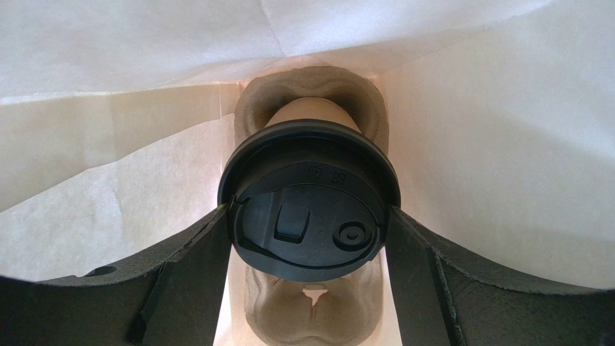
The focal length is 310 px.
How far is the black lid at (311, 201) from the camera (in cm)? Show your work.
Physical size: about 7.6 cm
Endpoints: (282, 122), (339, 276)
Size in pixels = sqrt((339 - 282)^2 + (276 - 122)^2) = 164 px
Depth = focal length * physical size / size in pixels = 310 * 7.6 / 164 = 14.4 cm
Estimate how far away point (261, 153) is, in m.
0.138
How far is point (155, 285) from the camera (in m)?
0.073
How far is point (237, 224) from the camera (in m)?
0.137
